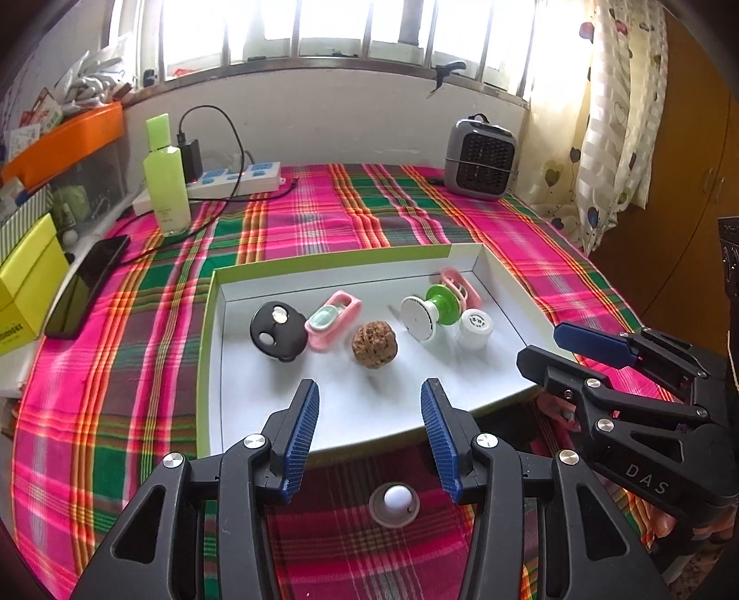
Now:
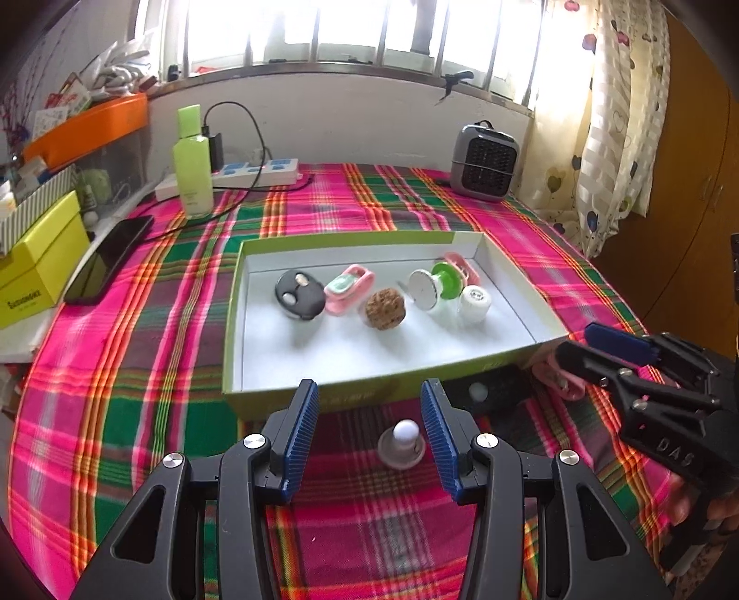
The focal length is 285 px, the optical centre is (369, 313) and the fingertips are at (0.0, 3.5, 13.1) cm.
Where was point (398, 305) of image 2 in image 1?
[388, 343]
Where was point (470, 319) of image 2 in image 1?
[470, 347]
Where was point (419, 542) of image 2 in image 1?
[414, 593]
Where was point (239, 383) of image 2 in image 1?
[217, 435]
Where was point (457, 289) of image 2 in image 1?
[455, 313]
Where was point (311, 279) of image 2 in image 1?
[291, 310]
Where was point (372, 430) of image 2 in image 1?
[362, 488]
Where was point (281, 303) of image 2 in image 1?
[257, 344]
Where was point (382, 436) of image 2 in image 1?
[373, 495]
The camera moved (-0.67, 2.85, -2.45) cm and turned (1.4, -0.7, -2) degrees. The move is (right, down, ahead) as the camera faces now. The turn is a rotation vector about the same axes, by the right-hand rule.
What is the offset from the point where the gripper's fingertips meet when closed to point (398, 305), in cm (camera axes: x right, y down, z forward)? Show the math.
Match in image 1: (388, 343)
Lens distortion: small
Without the rotation = (388, 343) rotated by (-1.4, 0.7, 2) degrees = (390, 351)
Disparity in y = 351 - 305 = 46 px
Pixels from centre = 351 - 313 = 38 px
Depth = (focal length · move down - pixels from centre · move ahead) / disparity = (285 · 2.85 - 38 · (-2.45)) / 46 = (812.25 - (-93.1)) / 46 = 905.35 / 46 = 19.7 cm
Right of the camera = (x - centre x) · depth / focal length = (398 - 369) · 19.7 / 285 = 2.0 cm
Down from the camera = (y - centre y) · depth / focal length = (305 - 313) · 19.7 / 285 = -0.6 cm
Offset = (right, down, depth) - fingertips = (2.0, -0.6, 19.7) - (0.0, 3.5, 13.1) = (2.0, -4.1, 6.6) cm
Would the fingertips close on that exact spot? no
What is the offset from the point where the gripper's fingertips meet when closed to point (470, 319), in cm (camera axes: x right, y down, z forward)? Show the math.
Match in image 1: (470, 347)
Lens distortion: small
Without the rotation = (470, 347) rotated by (-1.4, 0.7, 2) degrees = (473, 358)
Disparity in y = 358 - 319 = 39 px
Pixels from centre = 358 - 313 = 45 px
Depth = (focal length · move down - pixels from centre · move ahead) / disparity = (285 · 2.85 - 45 · (-2.45)) / 39 = (812.25 - (-110.25)) / 39 = 922.5 / 39 = 23.7 cm
Right of the camera ≈ 8.8 cm
Down from the camera ≈ 0.5 cm
Offset = (right, down, depth) - fingertips = (8.8, 0.5, 23.7) - (0.0, 3.5, 13.1) = (8.8, -3.0, 10.6) cm
Would the fingertips close on that exact spot? no
